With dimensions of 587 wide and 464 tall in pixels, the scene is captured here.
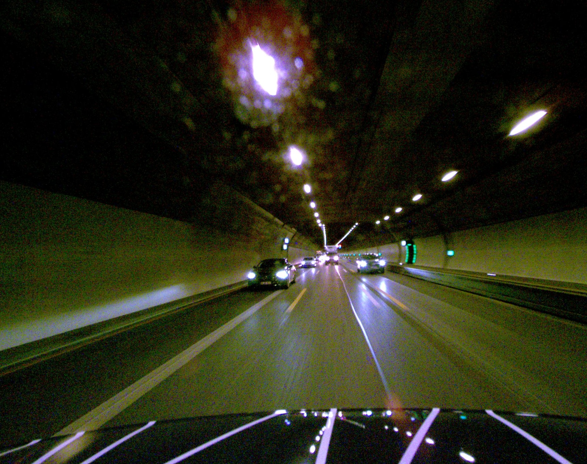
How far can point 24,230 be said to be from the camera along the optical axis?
666 cm

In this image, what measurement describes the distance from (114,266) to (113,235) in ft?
2.75

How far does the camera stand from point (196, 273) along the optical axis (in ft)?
44.9

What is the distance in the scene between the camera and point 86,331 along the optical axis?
7.41 meters

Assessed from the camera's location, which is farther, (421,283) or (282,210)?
(282,210)

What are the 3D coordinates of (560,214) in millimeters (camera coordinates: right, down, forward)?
(11135, -783, 11278)

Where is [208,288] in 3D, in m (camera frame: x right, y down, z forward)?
(-3.74, 2.61, 14.27)

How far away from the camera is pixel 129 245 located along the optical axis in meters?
9.69

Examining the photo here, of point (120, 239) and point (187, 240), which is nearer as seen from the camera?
point (120, 239)

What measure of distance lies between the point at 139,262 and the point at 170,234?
1.96 metres

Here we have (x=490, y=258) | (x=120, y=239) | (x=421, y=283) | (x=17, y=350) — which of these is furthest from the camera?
(x=490, y=258)

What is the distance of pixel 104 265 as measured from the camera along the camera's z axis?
868 cm

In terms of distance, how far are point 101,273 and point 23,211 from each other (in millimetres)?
2389

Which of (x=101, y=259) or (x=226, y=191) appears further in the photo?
(x=226, y=191)

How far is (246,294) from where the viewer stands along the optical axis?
543 inches

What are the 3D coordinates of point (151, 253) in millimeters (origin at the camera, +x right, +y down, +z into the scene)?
(-4568, 741, 10721)

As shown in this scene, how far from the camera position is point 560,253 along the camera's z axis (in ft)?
37.7

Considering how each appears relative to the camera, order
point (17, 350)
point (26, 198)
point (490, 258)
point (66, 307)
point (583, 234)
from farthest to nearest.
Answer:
point (490, 258) > point (583, 234) > point (66, 307) > point (26, 198) > point (17, 350)

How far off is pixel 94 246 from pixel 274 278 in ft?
23.6

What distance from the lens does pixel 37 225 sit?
691 centimetres

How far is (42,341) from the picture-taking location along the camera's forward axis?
21.1ft

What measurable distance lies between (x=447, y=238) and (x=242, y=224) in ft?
54.1

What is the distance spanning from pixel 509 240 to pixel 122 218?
17665 millimetres
